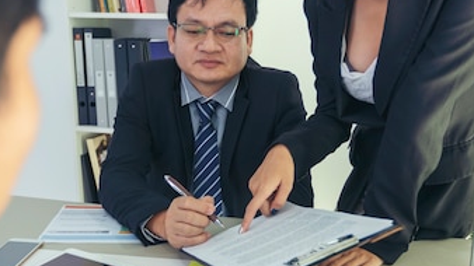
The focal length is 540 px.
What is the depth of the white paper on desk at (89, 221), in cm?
121.2
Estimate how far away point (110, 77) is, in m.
2.492
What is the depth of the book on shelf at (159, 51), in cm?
246.3
